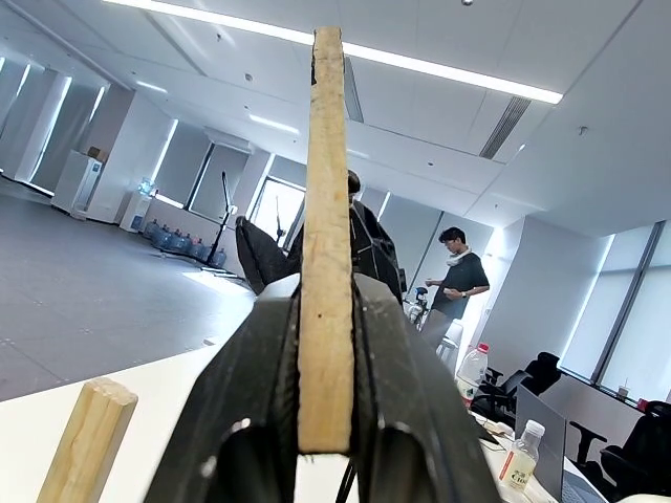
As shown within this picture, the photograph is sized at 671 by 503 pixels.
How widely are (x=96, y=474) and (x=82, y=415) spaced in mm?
40

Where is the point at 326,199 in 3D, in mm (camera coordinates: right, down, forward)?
(-2, -19, 86)

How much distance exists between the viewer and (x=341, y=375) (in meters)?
0.064

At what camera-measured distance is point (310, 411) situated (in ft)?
0.205

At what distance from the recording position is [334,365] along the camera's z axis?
0.065 metres

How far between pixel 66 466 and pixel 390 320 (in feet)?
0.877

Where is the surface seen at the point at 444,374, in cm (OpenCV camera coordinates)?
(2.2, 2.1, 6.3)

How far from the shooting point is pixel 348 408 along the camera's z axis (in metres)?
0.063

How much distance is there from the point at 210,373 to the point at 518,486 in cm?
96.6

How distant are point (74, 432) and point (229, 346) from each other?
236mm

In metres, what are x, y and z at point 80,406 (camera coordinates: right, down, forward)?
(-0.178, 0.097, 0.222)

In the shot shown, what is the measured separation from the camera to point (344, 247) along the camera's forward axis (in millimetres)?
79

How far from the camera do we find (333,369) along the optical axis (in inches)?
2.54

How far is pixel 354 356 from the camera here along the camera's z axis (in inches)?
2.57

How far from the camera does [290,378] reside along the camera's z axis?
62mm

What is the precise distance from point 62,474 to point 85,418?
36mm

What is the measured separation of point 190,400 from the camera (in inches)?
2.44

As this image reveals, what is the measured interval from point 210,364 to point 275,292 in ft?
0.066
